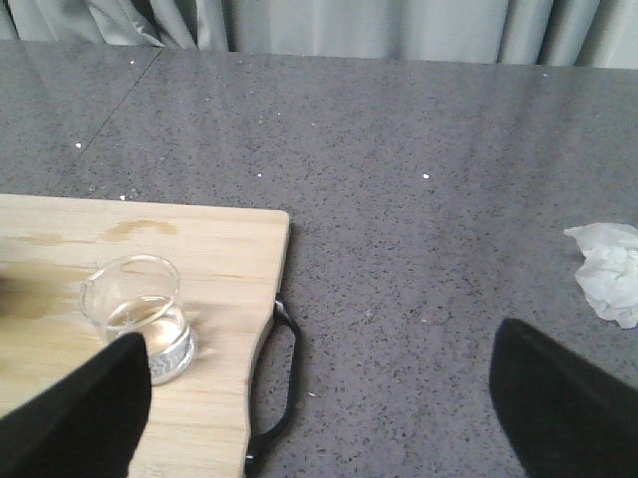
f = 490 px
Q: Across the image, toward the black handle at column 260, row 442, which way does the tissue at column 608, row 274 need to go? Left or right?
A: left
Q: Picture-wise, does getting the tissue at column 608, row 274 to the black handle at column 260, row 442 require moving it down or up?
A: down
